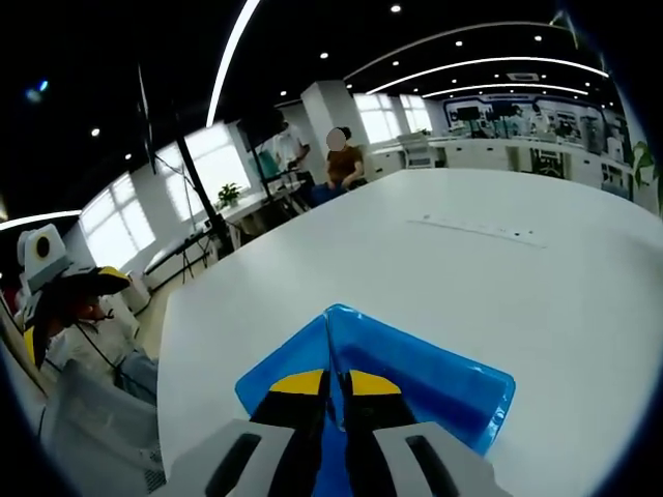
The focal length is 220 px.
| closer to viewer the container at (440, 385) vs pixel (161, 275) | the container at (440, 385) |
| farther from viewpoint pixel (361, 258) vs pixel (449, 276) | pixel (361, 258) |
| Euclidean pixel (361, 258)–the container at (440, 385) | 10.3 inches |
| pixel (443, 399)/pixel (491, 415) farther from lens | pixel (443, 399) |
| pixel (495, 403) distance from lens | 3.3 inches |
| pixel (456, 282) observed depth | 9.5 inches |
